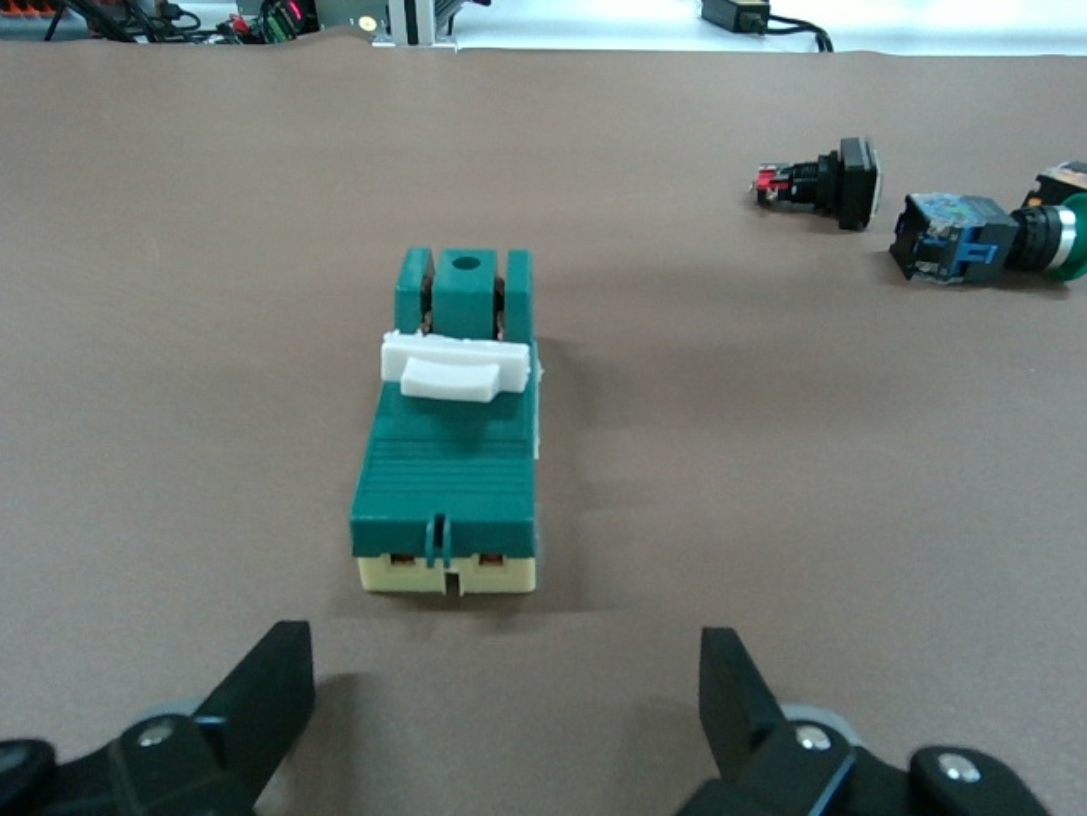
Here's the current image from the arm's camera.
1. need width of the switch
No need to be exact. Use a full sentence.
The physical width of the switch comes out to 44mm.
